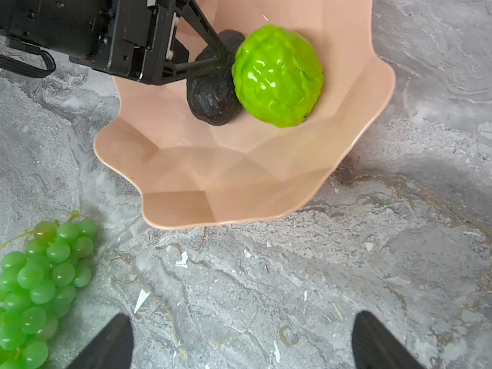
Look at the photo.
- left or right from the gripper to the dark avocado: Left
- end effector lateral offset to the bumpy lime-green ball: 2.6 centimetres right
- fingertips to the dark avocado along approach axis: 19.7 centimetres
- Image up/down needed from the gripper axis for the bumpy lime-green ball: Up
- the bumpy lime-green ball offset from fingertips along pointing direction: 17.2 centimetres
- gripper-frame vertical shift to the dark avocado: 2.0 centimetres up
